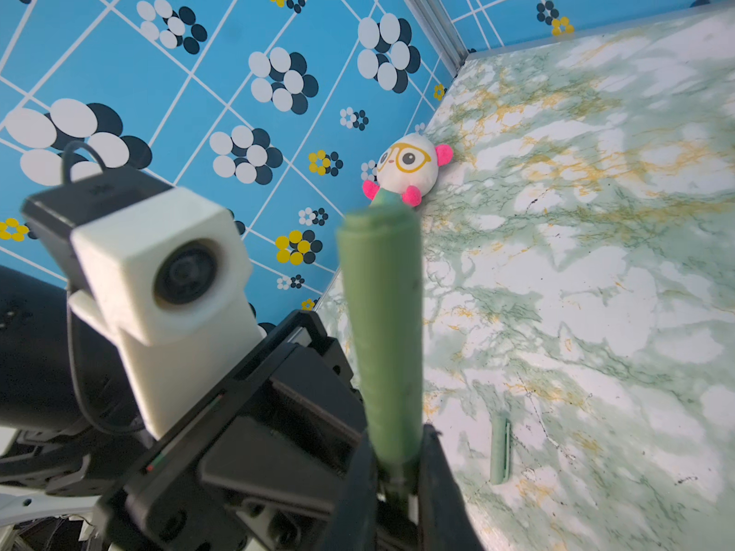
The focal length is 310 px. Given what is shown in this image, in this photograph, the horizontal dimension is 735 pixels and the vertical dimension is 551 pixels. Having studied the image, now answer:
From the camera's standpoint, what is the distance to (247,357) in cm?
14.3

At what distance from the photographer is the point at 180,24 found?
470 mm

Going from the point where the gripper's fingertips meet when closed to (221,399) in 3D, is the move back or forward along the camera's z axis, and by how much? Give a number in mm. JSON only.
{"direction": "forward", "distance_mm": 30}

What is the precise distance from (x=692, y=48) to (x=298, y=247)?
654 mm

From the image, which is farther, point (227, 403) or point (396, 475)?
point (227, 403)

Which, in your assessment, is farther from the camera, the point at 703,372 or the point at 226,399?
the point at 703,372

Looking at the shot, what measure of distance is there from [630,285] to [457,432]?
0.22m

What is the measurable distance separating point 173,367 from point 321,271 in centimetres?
61.4

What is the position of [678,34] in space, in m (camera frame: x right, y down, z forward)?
(0.361, -0.263, 0.318)

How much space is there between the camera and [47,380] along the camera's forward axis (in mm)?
141

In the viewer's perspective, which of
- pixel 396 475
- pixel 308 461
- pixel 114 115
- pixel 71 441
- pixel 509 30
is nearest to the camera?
pixel 396 475

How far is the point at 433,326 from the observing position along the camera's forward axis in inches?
16.55

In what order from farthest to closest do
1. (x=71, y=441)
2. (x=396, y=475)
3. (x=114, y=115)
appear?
(x=114, y=115), (x=71, y=441), (x=396, y=475)

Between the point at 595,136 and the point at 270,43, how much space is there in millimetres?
516

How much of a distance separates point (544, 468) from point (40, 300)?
14.19 inches

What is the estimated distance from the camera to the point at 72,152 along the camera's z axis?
46.9cm

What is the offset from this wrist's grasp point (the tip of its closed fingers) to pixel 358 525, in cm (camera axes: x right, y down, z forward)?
(-0.9, -0.4, -3.6)

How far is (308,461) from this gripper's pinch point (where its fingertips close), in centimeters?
3.0

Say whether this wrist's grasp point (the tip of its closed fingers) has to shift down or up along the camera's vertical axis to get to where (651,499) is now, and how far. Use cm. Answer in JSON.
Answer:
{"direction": "down", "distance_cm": 10.8}

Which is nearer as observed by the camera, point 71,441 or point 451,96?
point 71,441

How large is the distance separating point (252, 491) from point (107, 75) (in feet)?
1.92

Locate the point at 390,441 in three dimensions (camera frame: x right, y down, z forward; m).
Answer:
(0.006, 0.035, 0.069)

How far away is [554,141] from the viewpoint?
388 millimetres

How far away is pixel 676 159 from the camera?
0.28 meters

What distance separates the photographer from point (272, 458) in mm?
106

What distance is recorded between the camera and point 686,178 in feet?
0.87

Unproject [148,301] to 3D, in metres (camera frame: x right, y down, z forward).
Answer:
(-0.053, 0.006, 0.080)
